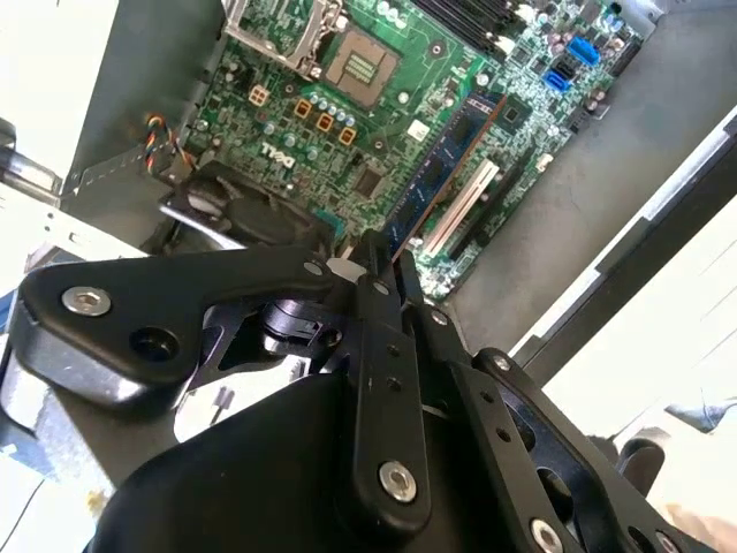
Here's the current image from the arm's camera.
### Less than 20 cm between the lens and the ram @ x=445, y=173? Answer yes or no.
yes

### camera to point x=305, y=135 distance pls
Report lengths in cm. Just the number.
33.7

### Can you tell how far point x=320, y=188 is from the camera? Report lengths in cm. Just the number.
35.7

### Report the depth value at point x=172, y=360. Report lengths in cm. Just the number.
7.0

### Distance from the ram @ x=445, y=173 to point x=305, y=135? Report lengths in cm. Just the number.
21.8

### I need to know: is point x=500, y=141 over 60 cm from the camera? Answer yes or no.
no

